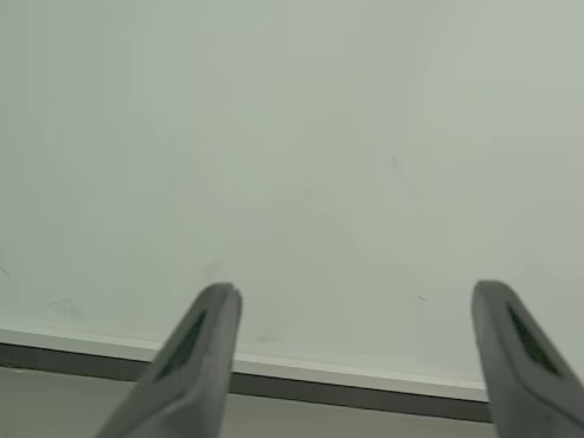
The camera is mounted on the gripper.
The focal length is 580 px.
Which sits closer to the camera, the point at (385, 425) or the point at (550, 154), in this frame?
the point at (550, 154)
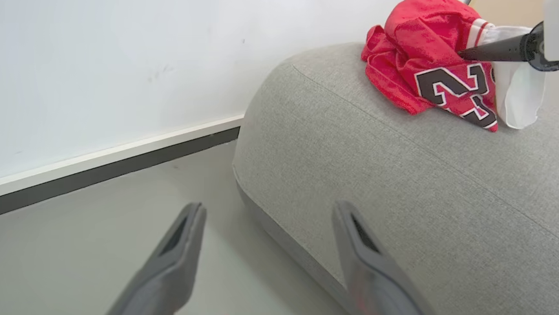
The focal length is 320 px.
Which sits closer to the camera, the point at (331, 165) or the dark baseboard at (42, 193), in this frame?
the point at (331, 165)
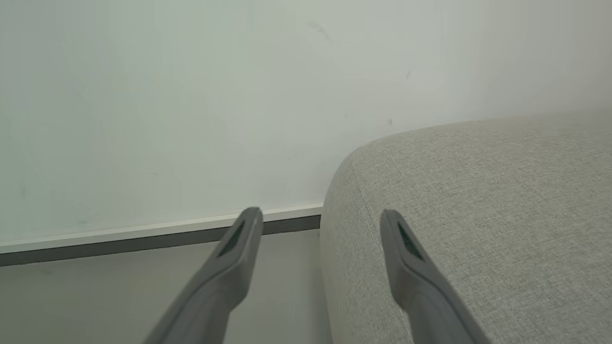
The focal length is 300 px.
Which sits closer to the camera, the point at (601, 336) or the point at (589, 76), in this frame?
the point at (601, 336)
